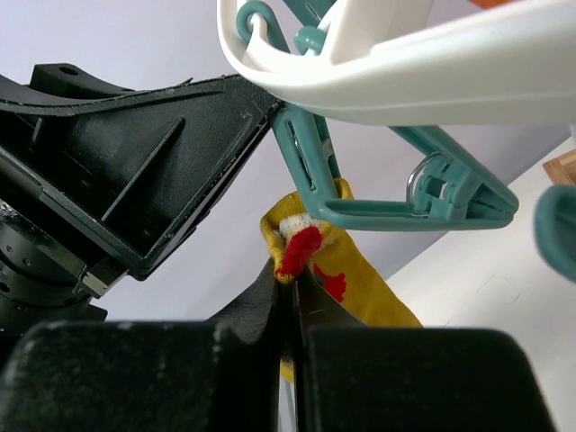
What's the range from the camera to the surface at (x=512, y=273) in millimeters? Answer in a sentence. I'd say 432 millimeters.
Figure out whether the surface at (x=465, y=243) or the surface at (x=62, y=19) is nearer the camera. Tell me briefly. the surface at (x=62, y=19)
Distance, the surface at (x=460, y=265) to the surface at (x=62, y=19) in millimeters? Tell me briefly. About 588 millimeters apart.
